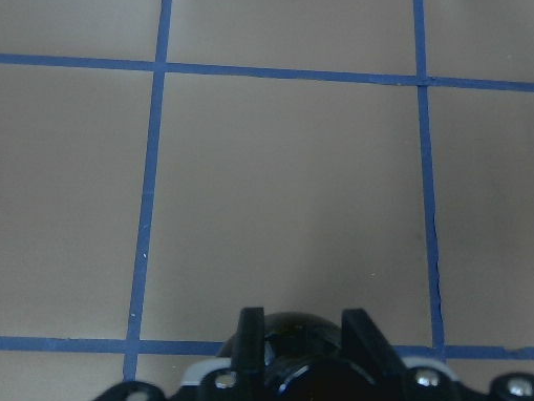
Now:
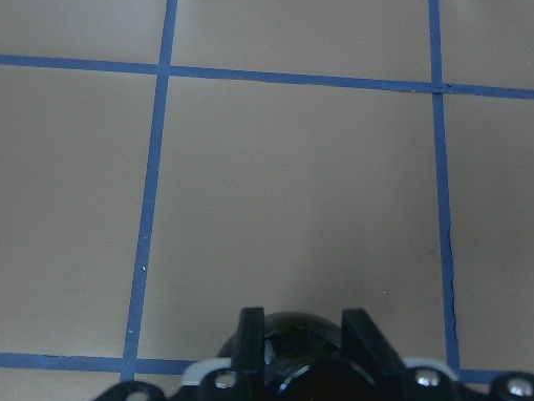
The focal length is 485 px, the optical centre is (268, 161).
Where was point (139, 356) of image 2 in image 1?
[141, 337]
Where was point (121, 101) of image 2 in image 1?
[119, 97]
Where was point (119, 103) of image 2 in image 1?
[117, 99]
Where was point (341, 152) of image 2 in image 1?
[331, 143]
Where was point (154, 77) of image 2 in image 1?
[151, 73]
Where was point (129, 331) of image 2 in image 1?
[132, 314]
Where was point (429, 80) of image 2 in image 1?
[414, 73]
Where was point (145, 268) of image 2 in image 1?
[146, 255]
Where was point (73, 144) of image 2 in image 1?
[75, 138]
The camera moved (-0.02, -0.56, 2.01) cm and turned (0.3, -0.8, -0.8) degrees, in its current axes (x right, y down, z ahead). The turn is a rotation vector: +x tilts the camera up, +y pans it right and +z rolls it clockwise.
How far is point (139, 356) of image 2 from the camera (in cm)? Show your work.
Same point in image 1: (141, 337)
Lens distortion: small
Without the rotation = (141, 337) rotated by (-0.3, 0.8, 0.8) degrees = (146, 338)
Parallax in y = 338 - 356 = -18 px
Pixels from centre = 338 - 161 = 177 px
Depth = (focal length * move down - pixels from centre * move ahead) / parallax = (485 * (-0.56) - 177 * 2.01) / (-18) = (-271.6 - 355.77) / (-18) = -627.37 / (-18) = 34.9 cm
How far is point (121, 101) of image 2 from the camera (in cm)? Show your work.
Same point in image 1: (119, 97)
Lens distortion: small
Without the rotation = (119, 97) rotated by (-0.3, 0.8, 0.8) degrees = (127, 98)
Parallax in x = 127 - 121 = 6 px, too small to triangulate
Depth ~ 41.7 cm
